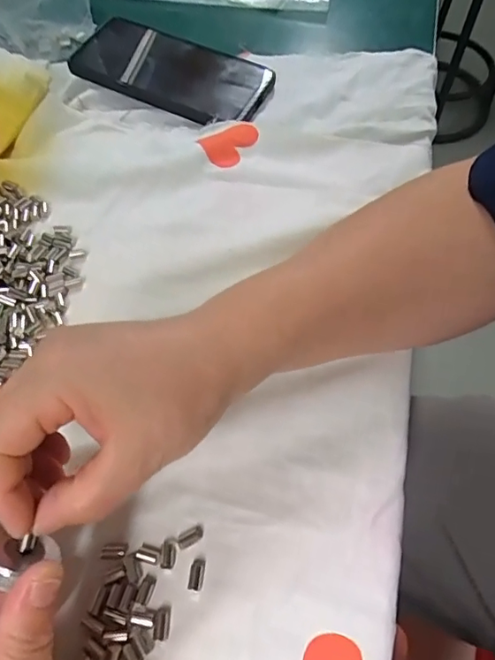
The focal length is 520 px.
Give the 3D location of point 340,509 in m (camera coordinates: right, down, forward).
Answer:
(0.046, 0.088, 0.262)

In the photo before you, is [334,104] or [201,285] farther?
[334,104]

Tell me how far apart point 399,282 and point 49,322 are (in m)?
0.203

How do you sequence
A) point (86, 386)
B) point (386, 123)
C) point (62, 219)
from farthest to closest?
1. point (386, 123)
2. point (62, 219)
3. point (86, 386)

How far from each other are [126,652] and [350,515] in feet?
0.389

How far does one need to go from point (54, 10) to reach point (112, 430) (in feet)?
1.386

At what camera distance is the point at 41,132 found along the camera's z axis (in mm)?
384

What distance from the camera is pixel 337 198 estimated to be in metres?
0.362

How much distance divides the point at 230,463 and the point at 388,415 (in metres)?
0.089

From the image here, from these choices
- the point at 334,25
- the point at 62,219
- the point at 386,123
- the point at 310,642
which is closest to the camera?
the point at 310,642

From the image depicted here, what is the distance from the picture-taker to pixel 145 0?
0.491m

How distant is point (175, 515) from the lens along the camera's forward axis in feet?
0.854

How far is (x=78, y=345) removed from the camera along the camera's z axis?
0.194 meters

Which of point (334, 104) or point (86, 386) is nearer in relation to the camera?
point (86, 386)

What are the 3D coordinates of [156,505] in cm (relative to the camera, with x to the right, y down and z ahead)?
(-4.6, 8.8, 26.2)

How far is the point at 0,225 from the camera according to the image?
0.346 metres

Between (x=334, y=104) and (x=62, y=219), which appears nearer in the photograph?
(x=62, y=219)

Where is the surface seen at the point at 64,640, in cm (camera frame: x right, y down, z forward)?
(-8.0, 13.6, 22.9)

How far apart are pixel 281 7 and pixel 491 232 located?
34.9 cm

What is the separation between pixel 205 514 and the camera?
26.1 cm

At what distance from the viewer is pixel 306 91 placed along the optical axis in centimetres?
41.6

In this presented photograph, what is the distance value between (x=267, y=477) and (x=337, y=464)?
3.8 centimetres

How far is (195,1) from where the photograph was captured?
0.489m
